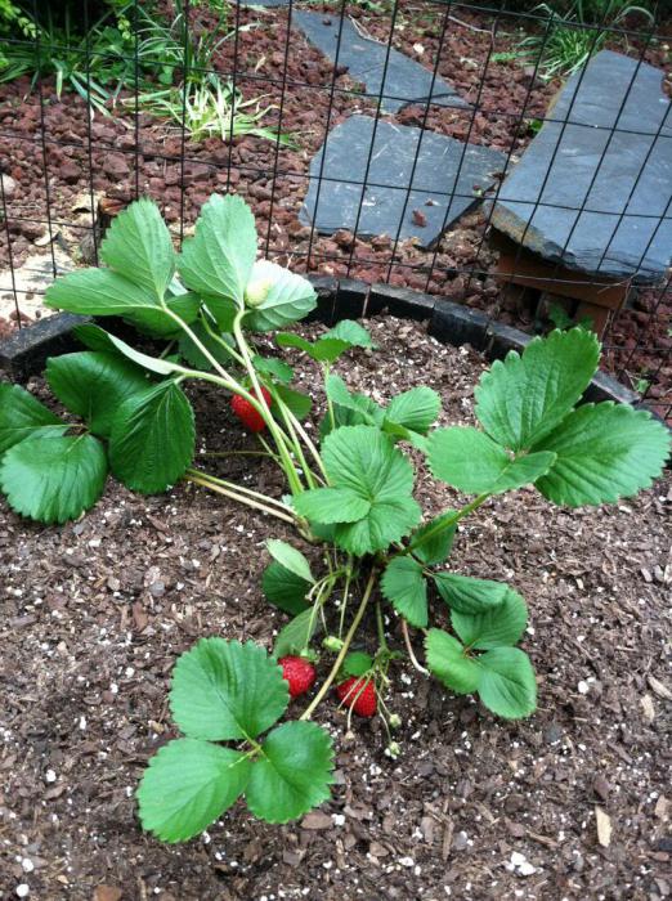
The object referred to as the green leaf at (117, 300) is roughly 117 mm long.
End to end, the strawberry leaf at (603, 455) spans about 93 mm.
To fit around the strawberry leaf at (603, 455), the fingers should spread 65 mm.
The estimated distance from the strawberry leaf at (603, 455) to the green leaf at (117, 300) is 411 mm.
